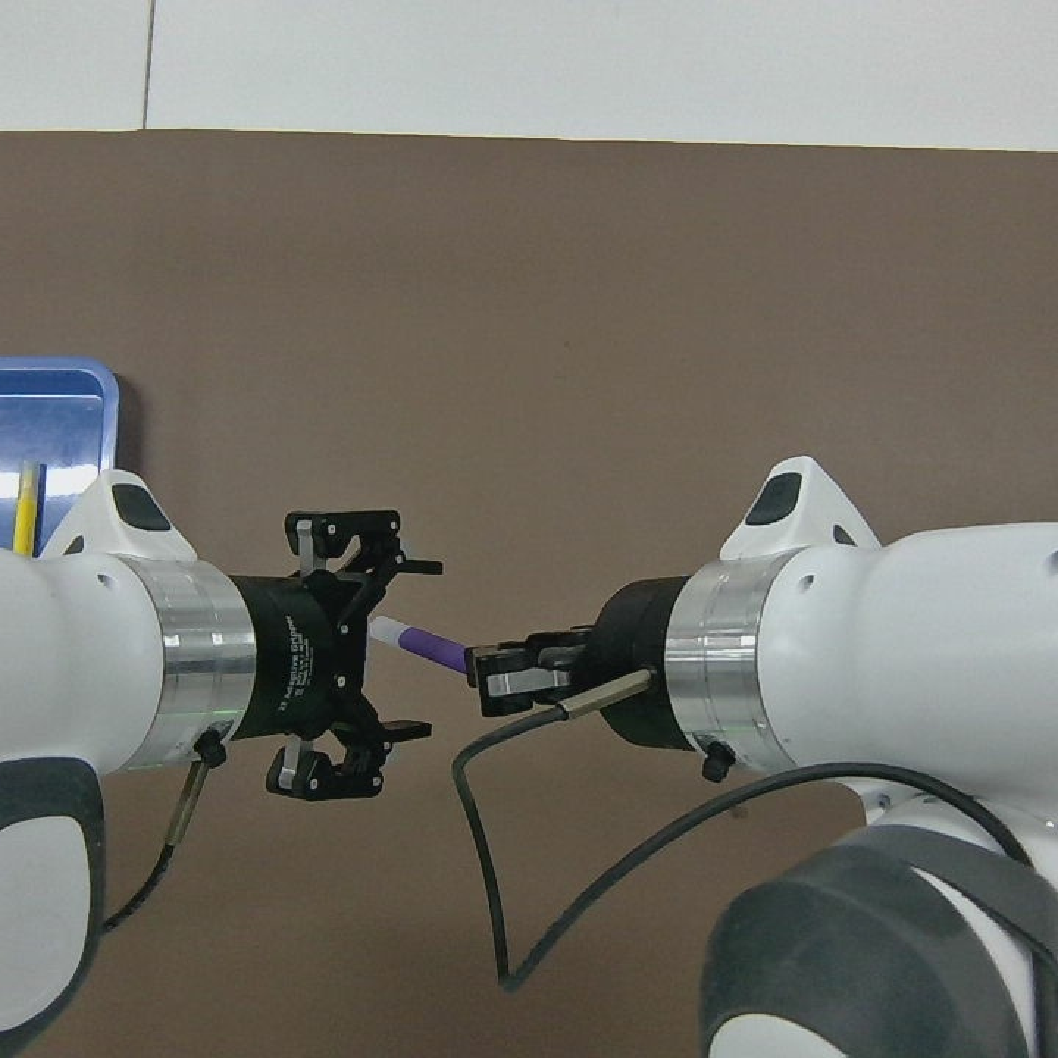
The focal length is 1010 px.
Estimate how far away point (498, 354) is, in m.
0.902
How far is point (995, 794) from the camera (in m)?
0.318
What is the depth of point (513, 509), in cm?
88.7
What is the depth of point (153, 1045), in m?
0.814
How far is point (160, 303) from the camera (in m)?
0.899
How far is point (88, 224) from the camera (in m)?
0.920
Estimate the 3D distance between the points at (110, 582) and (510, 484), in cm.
52.4
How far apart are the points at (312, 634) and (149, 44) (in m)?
0.743
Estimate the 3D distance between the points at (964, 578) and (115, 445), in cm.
76.3
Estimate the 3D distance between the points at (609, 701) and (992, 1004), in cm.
20.0
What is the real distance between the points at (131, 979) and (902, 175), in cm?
96.9
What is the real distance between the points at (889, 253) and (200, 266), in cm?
63.1
